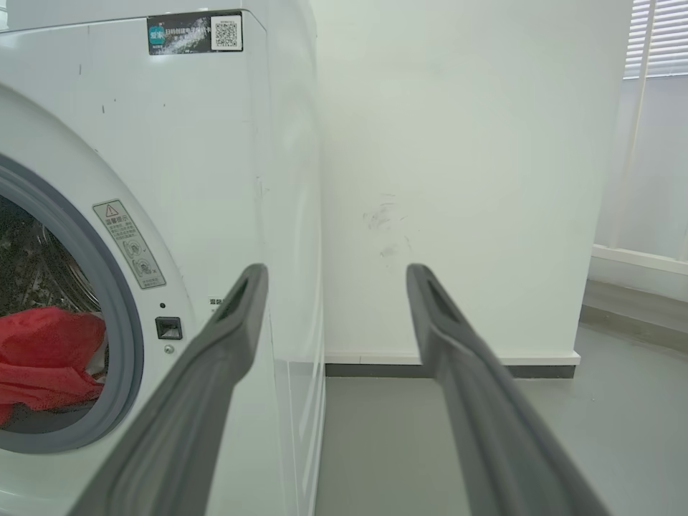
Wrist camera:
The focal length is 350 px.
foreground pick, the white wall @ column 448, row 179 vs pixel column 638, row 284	white wall @ column 448, row 179
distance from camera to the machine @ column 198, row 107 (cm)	24.3
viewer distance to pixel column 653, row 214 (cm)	129.9
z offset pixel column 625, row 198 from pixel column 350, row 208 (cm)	43.9
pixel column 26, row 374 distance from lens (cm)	35.1
